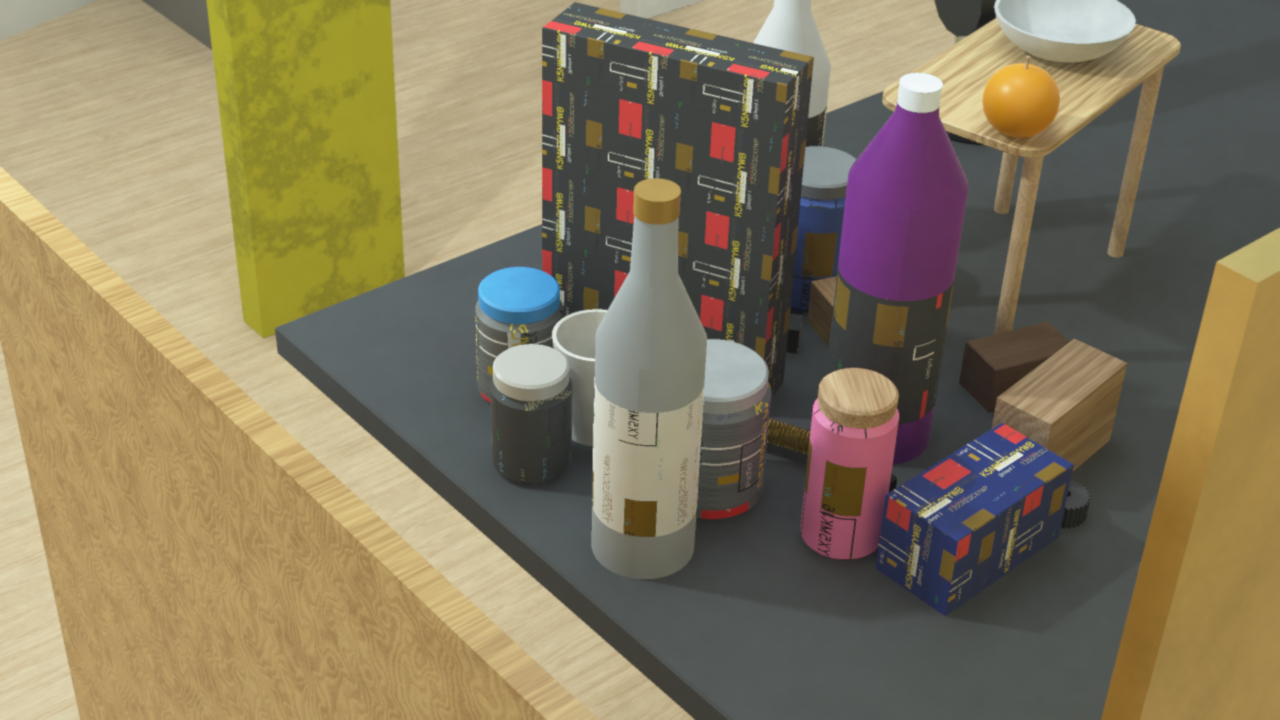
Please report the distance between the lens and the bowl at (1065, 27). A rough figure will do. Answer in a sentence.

Its depth is about 1.6 meters.

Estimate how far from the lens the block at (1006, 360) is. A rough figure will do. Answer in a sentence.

That's 1.5 meters.

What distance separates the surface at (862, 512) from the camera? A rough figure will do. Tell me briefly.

1.3 meters from the camera.

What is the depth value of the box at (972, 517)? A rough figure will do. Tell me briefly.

About 1.3 meters from the camera.

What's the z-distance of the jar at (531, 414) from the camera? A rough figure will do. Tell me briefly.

Depth: 1.3 meters.

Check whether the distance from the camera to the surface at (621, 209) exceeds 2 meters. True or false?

False.

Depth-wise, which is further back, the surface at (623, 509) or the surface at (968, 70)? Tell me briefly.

The surface at (968, 70), I'd say.

